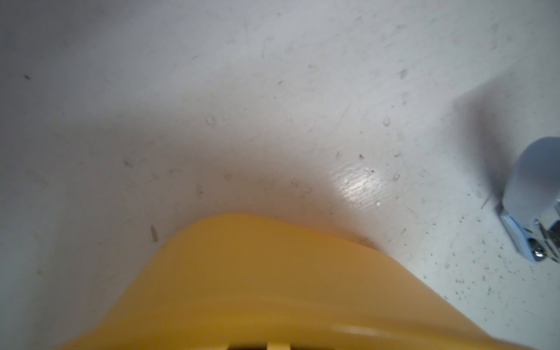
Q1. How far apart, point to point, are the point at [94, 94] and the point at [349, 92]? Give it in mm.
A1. 105

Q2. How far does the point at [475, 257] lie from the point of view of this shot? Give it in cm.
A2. 13.0

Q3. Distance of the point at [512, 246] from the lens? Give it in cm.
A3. 13.3

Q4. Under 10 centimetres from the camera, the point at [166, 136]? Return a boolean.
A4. true

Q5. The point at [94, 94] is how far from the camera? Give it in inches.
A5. 3.0

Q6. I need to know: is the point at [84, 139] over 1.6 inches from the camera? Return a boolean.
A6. true

